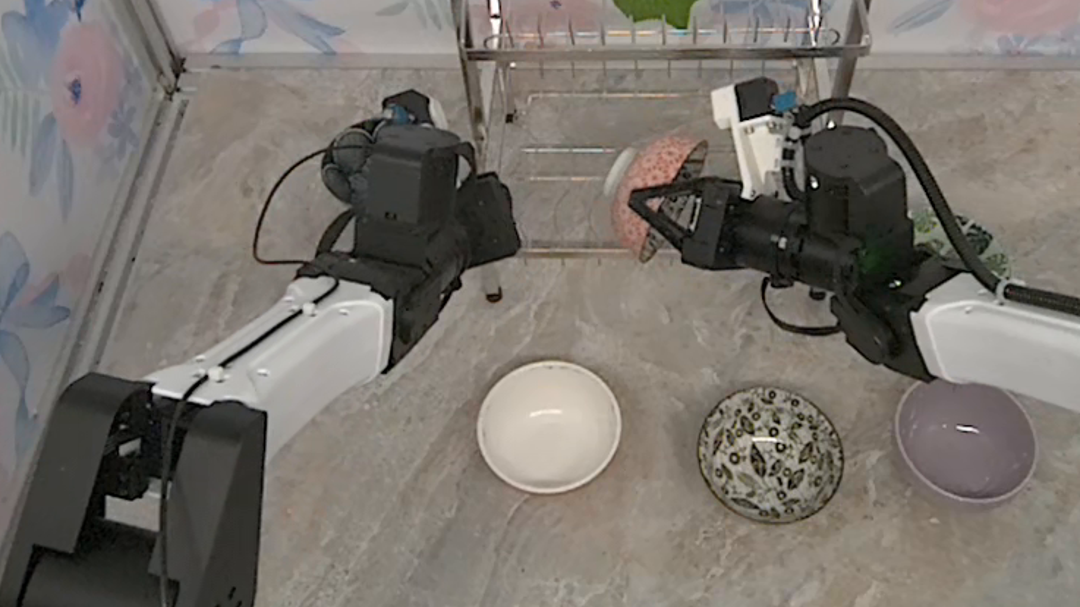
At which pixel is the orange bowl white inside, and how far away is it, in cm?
(550, 425), 93.1 cm
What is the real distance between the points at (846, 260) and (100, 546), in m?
0.48
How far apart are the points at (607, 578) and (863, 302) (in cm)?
32.2
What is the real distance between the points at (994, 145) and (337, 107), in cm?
70.8
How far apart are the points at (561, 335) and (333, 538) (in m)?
0.26
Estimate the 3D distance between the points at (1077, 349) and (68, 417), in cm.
50.0
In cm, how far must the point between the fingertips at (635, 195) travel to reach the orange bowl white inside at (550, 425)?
21.4
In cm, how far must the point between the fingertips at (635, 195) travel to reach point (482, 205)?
12.4
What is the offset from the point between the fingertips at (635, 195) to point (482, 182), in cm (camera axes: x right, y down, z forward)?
-11.8, -1.1, -3.9
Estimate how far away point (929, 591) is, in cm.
86.8
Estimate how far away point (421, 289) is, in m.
0.71
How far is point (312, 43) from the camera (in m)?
1.26
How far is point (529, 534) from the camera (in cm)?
89.5
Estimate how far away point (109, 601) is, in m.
0.47
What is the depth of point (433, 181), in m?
0.74
